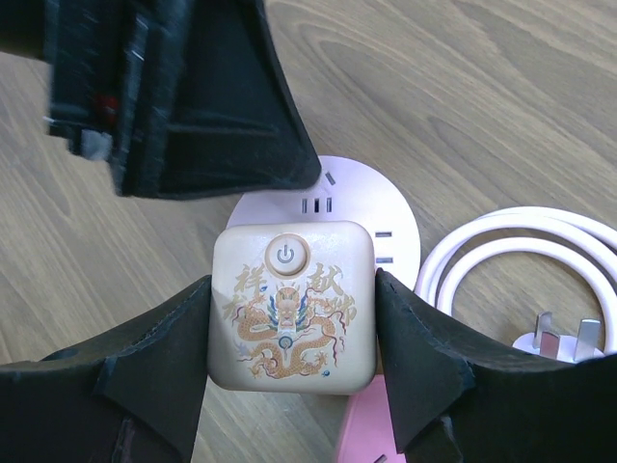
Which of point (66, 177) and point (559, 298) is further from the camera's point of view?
point (66, 177)

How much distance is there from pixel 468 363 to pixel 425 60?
218 mm

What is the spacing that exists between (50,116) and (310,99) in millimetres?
170

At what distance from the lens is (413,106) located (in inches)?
8.99

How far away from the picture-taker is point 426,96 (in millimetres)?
228

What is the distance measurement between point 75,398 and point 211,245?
0.592 ft

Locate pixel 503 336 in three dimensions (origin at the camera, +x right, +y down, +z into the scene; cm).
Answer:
(9.5, 5.0, 18.6)

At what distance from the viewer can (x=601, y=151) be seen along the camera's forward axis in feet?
0.646

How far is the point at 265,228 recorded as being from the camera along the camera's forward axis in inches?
5.36

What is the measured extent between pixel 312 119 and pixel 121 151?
0.517ft

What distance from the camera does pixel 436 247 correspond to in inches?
7.79

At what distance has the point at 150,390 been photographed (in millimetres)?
86

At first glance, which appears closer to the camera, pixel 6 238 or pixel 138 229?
pixel 138 229

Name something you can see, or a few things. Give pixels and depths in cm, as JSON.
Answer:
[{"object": "beige square plug", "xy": [293, 310], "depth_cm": 12.6}]

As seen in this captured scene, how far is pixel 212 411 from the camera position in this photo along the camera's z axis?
0.690ft

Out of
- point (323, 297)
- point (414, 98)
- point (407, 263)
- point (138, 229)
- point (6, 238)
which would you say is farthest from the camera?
point (6, 238)

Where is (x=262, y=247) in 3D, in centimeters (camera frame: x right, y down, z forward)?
(-1.7, 0.5, 13.3)

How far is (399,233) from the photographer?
0.596ft
